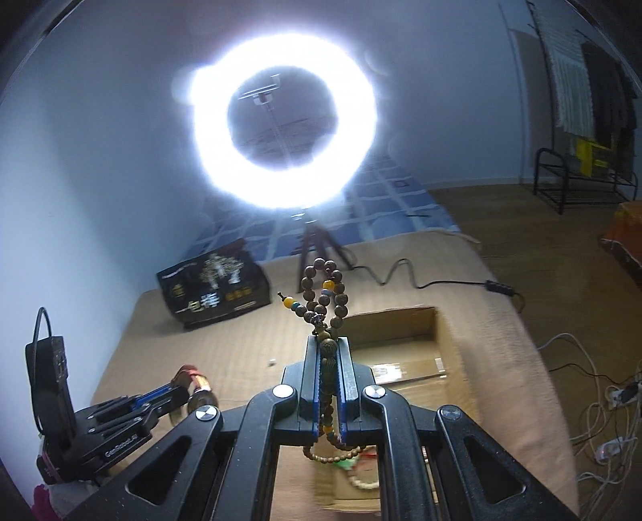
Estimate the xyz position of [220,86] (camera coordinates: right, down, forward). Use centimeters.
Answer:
(-14.6, -27.6, 25.2)

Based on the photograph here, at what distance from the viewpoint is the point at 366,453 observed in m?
0.24

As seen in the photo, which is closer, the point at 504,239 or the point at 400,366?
the point at 400,366

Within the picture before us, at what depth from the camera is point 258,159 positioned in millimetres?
347

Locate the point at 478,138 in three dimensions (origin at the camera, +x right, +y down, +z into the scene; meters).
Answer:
(1.125, -1.012, 1.307)

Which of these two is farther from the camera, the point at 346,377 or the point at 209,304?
the point at 209,304

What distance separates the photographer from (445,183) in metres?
1.57

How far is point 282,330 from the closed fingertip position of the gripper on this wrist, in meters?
0.34

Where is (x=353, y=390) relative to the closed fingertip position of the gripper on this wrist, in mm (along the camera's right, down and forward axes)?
(10, 2, -50)

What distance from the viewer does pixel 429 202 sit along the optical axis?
75.0 cm

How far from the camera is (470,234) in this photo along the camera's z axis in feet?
3.64

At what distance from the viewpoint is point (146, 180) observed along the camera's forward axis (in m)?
0.73

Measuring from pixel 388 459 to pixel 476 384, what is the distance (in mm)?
321

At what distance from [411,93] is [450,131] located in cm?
37.9

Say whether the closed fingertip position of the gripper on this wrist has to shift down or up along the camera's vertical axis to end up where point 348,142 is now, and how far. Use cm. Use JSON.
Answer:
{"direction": "up", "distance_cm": 22.4}

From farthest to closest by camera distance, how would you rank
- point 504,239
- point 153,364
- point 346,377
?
point 504,239 > point 153,364 > point 346,377

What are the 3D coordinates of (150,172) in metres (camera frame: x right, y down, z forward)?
(-0.696, -0.432, 0.751)

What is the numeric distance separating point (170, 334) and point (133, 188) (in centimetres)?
58.7

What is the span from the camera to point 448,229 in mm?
596

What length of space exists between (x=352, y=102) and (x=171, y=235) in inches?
35.91

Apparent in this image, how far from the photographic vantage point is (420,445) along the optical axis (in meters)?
0.05

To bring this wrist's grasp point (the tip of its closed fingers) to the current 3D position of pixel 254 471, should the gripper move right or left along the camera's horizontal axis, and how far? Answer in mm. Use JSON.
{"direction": "left", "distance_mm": 17}

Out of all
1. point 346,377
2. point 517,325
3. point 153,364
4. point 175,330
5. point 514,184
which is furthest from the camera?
point 514,184

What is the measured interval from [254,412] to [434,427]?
2.23 inches

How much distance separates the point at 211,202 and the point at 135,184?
0.49m

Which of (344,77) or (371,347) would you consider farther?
(371,347)

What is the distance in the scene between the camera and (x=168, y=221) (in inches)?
34.02
